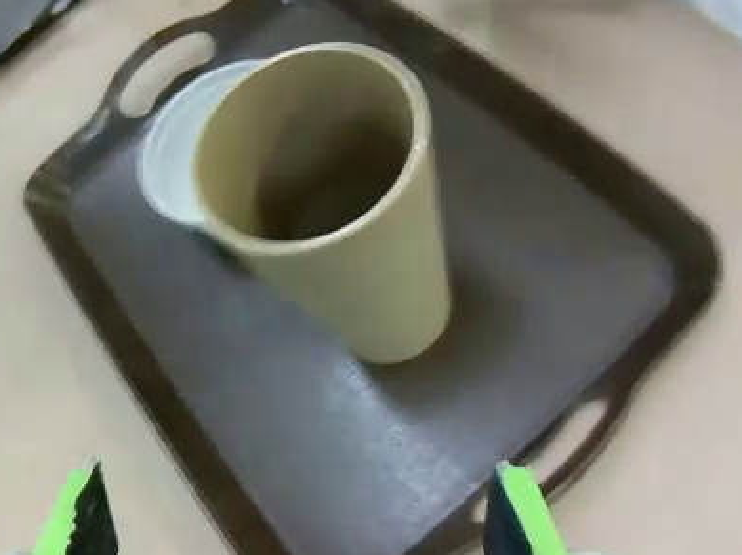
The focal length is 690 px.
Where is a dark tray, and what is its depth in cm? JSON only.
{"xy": [342, 472], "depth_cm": 35.1}
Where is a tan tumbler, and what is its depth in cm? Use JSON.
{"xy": [315, 174], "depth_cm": 32.0}
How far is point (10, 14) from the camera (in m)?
0.646
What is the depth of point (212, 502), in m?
0.350
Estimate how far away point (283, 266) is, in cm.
23.7
